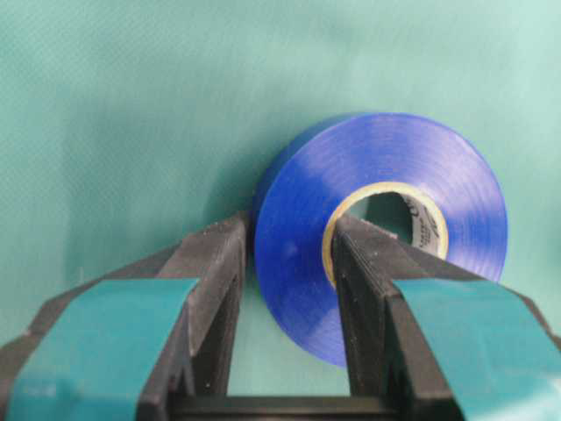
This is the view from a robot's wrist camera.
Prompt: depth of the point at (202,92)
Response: 153 mm.

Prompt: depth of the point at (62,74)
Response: 145 mm.

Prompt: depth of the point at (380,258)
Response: 117 mm.

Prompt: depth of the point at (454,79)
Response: 166 mm.

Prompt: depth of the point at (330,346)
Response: 150 mm.

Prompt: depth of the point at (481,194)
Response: 147 mm.

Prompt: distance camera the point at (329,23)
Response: 156 mm.

